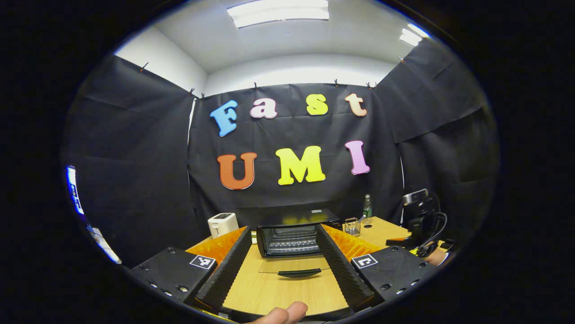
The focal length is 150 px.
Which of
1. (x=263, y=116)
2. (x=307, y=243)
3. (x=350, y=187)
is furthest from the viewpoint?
(x=263, y=116)

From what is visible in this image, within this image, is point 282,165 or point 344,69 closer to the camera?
point 282,165

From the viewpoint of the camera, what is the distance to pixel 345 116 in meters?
1.016

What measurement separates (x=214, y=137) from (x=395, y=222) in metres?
1.687

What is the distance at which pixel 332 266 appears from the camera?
0.272 ft

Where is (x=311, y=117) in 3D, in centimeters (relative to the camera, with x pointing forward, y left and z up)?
(104.9, -19.6, 42.1)

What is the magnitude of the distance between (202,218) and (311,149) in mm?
1029

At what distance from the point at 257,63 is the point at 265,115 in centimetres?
128.6

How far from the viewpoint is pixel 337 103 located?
3.455 ft

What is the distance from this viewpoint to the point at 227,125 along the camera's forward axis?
106.2 centimetres

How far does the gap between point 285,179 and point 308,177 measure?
0.160 m

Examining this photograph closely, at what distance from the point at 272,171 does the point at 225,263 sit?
0.913 meters

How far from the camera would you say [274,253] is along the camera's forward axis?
0.465 metres

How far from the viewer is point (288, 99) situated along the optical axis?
109.7cm

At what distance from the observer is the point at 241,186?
3.161ft

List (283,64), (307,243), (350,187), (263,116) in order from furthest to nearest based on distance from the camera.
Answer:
(283,64)
(263,116)
(350,187)
(307,243)

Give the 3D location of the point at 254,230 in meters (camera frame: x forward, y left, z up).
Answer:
(0.909, 0.223, -0.525)

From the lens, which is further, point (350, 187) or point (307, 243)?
point (350, 187)

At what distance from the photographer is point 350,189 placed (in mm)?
924

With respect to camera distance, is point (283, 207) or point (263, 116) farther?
point (263, 116)

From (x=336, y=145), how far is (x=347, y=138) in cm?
10.8

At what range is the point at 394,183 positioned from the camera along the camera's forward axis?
33.77 inches

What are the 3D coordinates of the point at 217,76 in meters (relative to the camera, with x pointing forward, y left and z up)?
(1.496, 0.980, 1.443)
